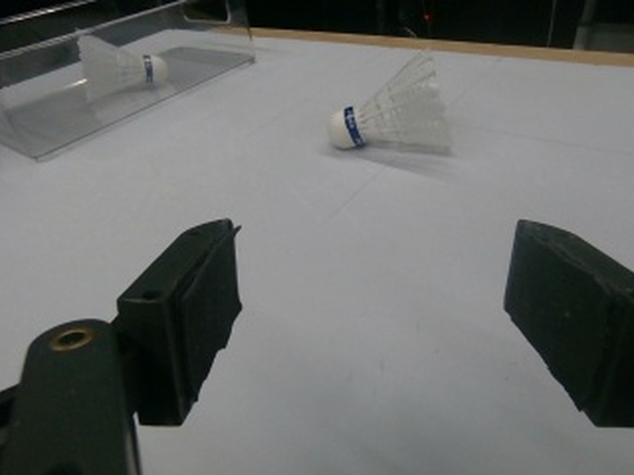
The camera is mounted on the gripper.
Distance between the point at (78, 121) and the point at (363, 181) please
(in metres) Answer in a sentence.
The distance of the point at (78, 121) from the point at (363, 181) is about 0.251 m.
Depth to the point at (78, 121), please. (in metres) Answer in a sentence.
The point at (78, 121) appears at a camera distance of 0.358 m.
Camera-to-point at (363, 181) range, in metres? Answer in a sentence.
The distance between the lens and the point at (363, 181) is 0.258 m.
How much distance separates the camera from the point at (401, 319), in metres? Answer in a sentence.
The estimated depth of the point at (401, 319) from the camera is 0.173 m.
